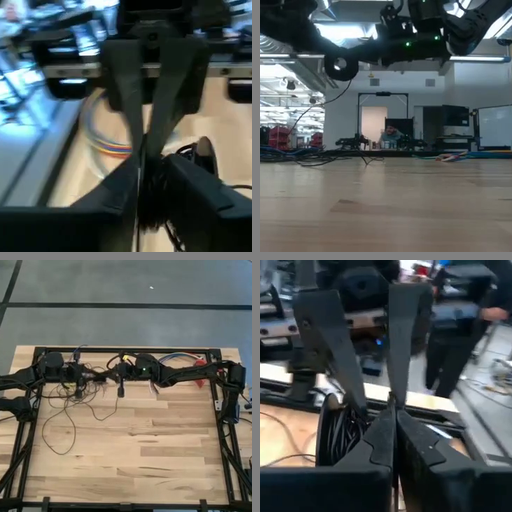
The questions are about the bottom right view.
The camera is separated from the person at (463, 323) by 19 cm.
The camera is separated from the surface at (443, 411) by 57 cm.
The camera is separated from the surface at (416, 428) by 8 cm.
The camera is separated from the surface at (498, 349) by 448 cm.
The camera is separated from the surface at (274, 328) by 16 cm.
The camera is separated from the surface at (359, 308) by 16 cm.
